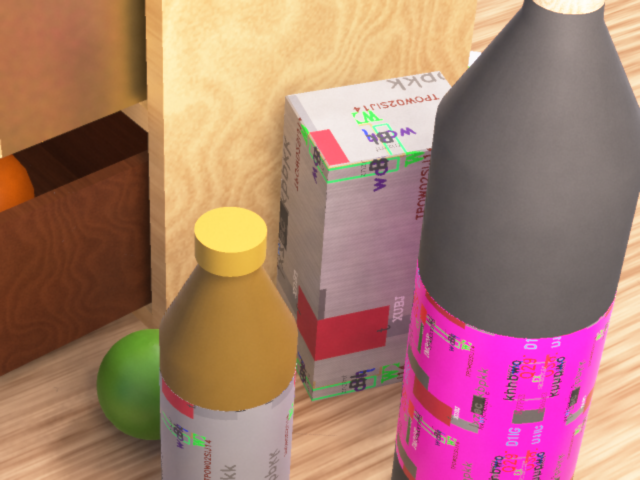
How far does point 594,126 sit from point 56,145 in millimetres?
442

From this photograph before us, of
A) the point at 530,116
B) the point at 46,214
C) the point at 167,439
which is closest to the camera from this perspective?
the point at 530,116

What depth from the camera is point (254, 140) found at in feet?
2.662

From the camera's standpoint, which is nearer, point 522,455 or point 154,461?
point 522,455

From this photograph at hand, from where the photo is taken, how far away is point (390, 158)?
0.737 m

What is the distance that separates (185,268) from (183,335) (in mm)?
178

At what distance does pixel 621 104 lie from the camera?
1.979 ft

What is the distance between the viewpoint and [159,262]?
32.35 inches

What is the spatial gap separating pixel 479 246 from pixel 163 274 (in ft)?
0.816

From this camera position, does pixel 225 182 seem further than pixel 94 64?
Yes

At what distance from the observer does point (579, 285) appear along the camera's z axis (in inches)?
24.91

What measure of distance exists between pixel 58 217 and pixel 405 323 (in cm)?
18.9

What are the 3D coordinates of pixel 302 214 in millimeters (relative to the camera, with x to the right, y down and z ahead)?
(-9, -13, 781)

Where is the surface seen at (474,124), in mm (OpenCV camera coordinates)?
(61, -45, 607)

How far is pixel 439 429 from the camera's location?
2.289 feet

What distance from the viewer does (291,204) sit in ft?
2.611

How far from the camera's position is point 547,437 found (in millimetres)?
690
